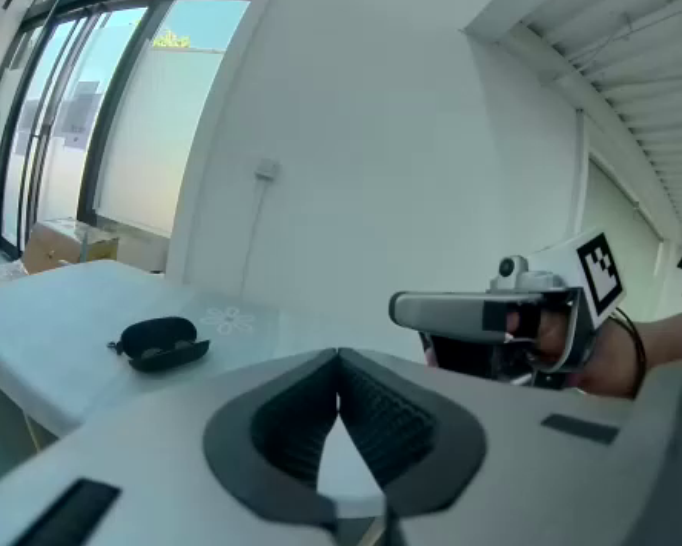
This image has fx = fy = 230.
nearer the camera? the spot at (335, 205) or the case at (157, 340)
The case at (157, 340)

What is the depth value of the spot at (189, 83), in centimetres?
103.6 cm

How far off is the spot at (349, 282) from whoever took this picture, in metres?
1.077 m

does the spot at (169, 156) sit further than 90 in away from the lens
No

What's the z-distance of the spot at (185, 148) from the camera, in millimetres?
1147 mm

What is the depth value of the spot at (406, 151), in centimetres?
96.4 cm

